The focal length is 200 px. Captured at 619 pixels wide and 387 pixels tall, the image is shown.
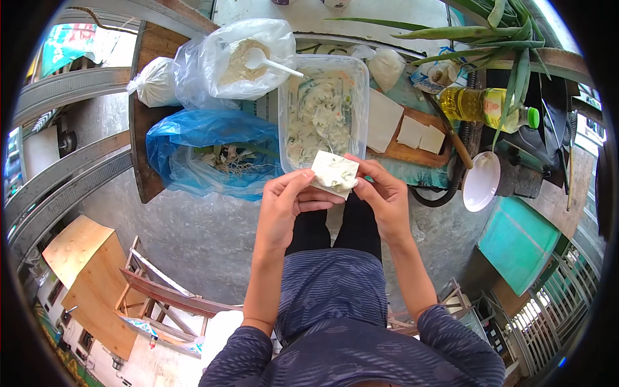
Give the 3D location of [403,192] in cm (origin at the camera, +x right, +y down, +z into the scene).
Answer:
(11.8, 0.3, 23.1)

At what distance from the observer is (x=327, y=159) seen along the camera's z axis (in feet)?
0.744

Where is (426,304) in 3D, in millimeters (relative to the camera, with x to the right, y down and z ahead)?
(221, 216, 282)

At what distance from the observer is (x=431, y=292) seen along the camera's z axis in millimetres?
280

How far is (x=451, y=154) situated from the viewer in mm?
402

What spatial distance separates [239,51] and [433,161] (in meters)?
0.451

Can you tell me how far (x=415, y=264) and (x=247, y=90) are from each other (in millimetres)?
341

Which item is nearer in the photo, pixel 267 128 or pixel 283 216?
pixel 283 216

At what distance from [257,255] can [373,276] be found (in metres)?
0.376

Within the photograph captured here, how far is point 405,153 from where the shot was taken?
0.384m

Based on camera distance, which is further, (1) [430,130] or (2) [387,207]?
(1) [430,130]

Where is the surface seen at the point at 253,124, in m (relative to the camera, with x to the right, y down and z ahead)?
(-0.090, -0.105, 0.294)

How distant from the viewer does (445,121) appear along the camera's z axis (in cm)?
35.5

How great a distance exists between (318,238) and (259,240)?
1.336ft

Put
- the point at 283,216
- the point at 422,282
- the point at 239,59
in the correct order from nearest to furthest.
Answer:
the point at 283,216, the point at 239,59, the point at 422,282

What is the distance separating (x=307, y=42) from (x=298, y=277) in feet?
1.658

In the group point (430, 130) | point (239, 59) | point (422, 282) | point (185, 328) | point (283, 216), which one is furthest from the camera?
point (185, 328)

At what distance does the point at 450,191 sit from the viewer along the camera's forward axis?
441 mm

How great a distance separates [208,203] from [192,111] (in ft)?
4.163

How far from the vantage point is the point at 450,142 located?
375 mm

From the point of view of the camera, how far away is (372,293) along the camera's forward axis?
0.429 m

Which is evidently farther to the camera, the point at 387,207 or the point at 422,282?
the point at 422,282

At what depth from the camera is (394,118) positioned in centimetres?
34.6
